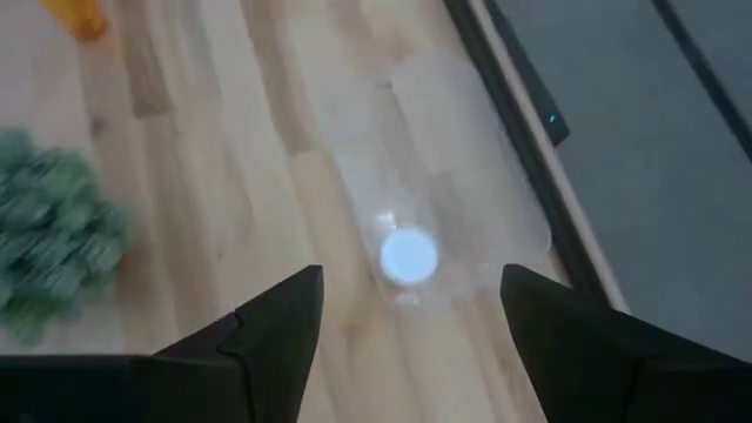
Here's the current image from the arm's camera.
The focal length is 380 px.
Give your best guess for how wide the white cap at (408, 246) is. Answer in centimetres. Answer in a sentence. The estimated width of the white cap at (408, 246) is 4.5 centimetres.
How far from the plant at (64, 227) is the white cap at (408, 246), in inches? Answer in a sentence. The plant at (64, 227) lies at a distance from the white cap at (408, 246) of about 9.2 inches.
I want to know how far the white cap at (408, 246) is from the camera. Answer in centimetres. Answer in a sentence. Relative to the camera, the white cap at (408, 246) sits at a depth of 30.2 centimetres.
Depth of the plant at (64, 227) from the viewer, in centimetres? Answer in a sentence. In this image, the depth of the plant at (64, 227) is roughly 23.9 centimetres.
